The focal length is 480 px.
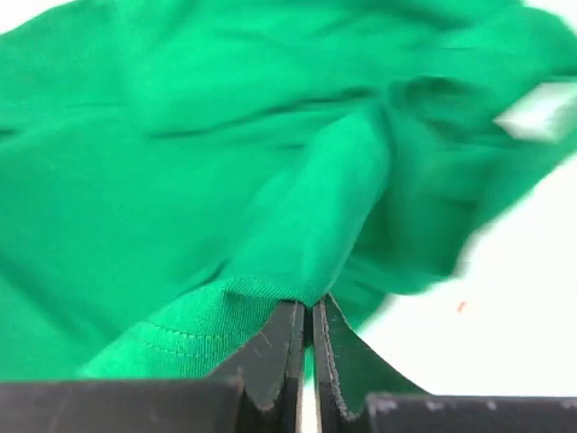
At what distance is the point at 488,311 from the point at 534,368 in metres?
0.044

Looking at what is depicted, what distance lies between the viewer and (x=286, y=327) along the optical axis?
10.8cm

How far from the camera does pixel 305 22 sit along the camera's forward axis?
295mm

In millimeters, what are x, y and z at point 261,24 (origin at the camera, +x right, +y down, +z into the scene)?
(-16, -119, 303)

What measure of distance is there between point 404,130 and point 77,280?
23.5 centimetres

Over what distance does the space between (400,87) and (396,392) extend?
0.743 feet

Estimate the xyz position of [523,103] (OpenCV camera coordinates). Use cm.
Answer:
(13.3, -6.4, 26.5)

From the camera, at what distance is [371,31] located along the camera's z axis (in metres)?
0.289

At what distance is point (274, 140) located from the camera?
303mm

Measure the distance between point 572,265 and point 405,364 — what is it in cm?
11.6

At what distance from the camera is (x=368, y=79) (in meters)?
0.286

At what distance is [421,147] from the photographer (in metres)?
0.254

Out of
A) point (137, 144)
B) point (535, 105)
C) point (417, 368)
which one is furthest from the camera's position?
point (137, 144)

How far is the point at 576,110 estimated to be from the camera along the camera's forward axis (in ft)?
0.856

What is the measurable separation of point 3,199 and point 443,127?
29.5 centimetres

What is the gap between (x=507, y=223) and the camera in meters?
0.277

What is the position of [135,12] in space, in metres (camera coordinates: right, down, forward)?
(-0.099, -0.132, 0.321)

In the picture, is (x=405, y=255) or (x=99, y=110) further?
(x=99, y=110)

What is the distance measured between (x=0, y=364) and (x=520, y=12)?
40.1cm

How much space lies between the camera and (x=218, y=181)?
311mm

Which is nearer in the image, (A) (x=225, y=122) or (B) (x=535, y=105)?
(B) (x=535, y=105)

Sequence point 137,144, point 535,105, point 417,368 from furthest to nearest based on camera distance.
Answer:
1. point 137,144
2. point 417,368
3. point 535,105

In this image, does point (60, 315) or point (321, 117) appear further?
point (60, 315)
